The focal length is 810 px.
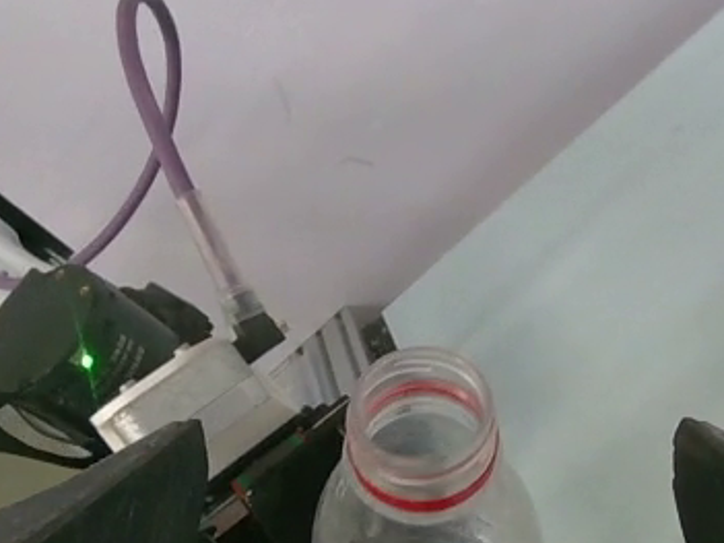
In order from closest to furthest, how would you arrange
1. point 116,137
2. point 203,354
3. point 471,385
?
point 471,385
point 203,354
point 116,137

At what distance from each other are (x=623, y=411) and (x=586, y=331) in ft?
0.31

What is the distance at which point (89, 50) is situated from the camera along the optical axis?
2.452ft

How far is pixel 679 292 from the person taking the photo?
0.58 meters

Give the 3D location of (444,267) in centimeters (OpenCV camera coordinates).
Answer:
(8.5, -0.3, 82.4)

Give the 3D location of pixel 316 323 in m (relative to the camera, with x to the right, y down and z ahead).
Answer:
(-0.049, 0.058, 0.905)

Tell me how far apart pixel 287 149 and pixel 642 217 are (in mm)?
350

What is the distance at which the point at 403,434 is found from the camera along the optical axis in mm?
166

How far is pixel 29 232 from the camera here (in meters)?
0.59

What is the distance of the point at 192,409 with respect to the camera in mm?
247

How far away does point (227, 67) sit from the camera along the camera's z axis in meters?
0.77

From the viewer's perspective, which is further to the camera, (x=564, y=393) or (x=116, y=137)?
(x=116, y=137)

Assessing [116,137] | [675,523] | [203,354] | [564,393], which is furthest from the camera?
[116,137]

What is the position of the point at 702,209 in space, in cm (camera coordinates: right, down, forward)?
(26.7, -4.9, 61.6)

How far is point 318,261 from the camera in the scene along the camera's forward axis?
2.862ft

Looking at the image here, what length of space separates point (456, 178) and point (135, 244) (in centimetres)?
33.3

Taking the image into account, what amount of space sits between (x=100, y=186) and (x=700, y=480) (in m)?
0.75

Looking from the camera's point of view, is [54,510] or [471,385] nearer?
[54,510]

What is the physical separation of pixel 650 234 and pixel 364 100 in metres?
0.32

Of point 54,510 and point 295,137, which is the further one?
point 295,137

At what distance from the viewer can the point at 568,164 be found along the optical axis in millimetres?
788

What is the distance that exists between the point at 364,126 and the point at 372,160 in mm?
35

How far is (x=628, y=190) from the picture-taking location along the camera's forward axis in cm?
69.5
